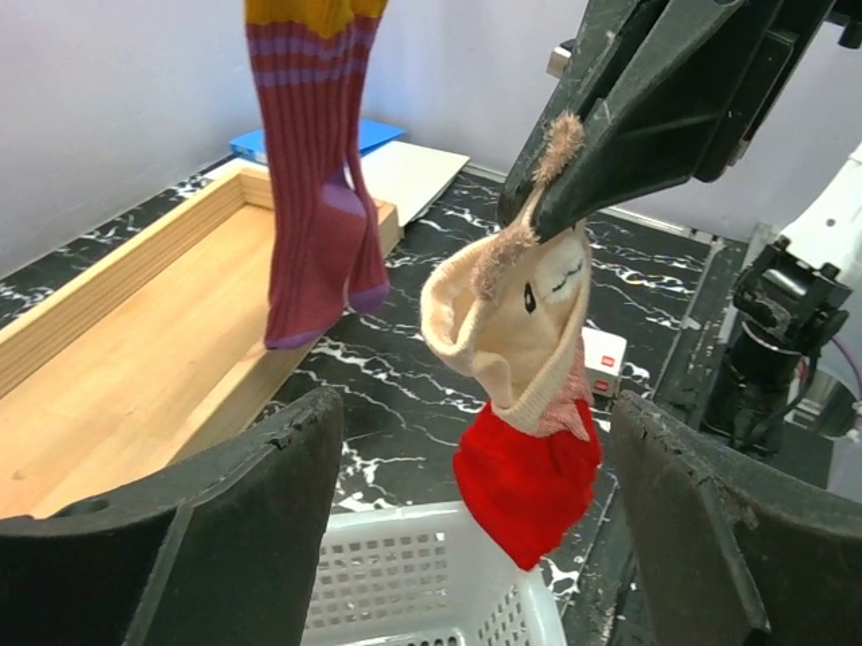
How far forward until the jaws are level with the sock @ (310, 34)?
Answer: 27.6 cm
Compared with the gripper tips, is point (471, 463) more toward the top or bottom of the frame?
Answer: bottom
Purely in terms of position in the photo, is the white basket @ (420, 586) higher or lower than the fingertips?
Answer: lower
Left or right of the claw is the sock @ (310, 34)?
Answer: left
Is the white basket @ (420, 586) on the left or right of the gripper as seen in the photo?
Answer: left
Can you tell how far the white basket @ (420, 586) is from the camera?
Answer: 38.4 cm
